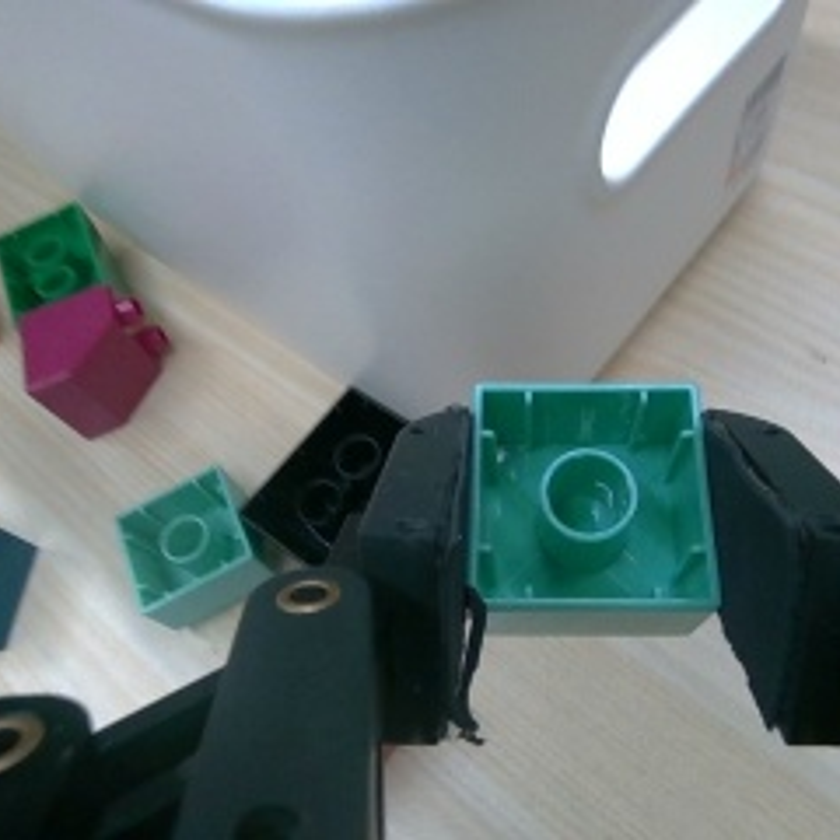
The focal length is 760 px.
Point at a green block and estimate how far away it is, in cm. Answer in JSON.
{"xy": [561, 572], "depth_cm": 9.7}
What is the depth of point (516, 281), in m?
0.15
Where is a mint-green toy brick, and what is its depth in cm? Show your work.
Pixel: (197, 568)
Edges: (162, 497), (218, 610)
Span in pixels = √((218 − 162)² + (610 − 497)²) = 126 px
Actual span ≈ 3.5 cm
Depth = focal length × actual span ÷ span in pixels = 760 × 3.5 ÷ 126 = 21.1 cm
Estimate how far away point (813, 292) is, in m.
0.25
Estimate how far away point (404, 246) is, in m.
0.14
